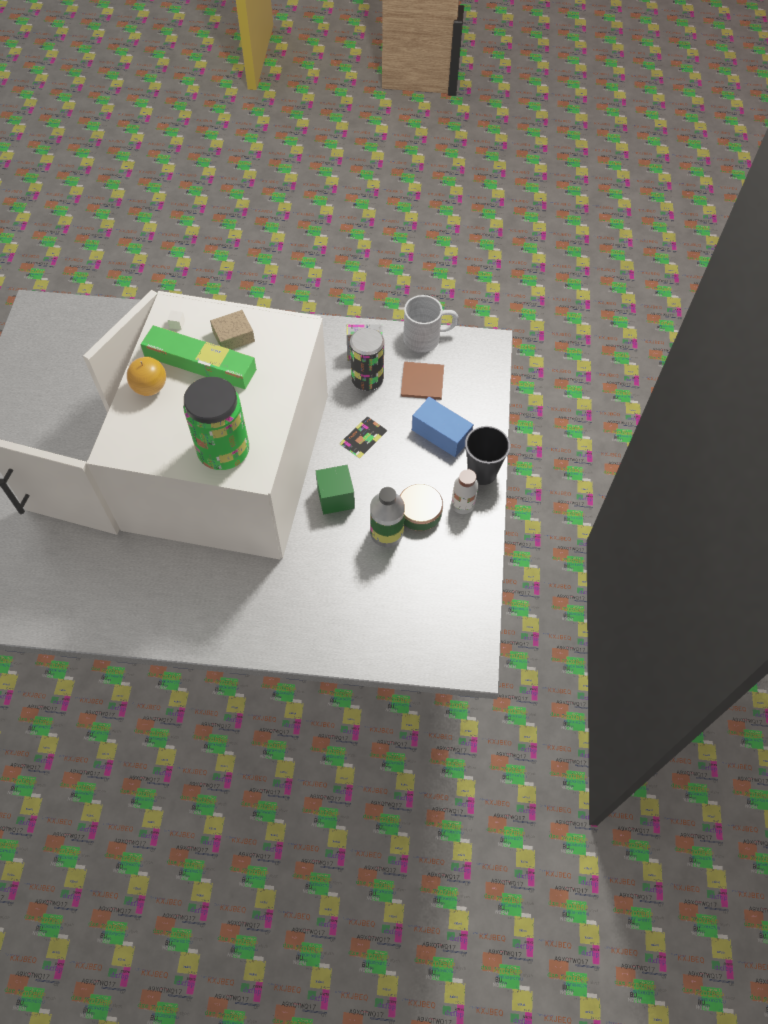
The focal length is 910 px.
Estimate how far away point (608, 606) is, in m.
2.320
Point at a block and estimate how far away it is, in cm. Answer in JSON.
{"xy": [441, 426], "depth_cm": 173.9}
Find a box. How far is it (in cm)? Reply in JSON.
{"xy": [232, 330], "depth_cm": 157.8}
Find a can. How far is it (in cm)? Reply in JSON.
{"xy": [367, 359], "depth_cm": 174.9}
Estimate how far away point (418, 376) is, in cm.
185.0
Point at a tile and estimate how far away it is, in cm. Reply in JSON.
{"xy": [422, 380], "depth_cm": 184.5}
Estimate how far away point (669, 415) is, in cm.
189.9
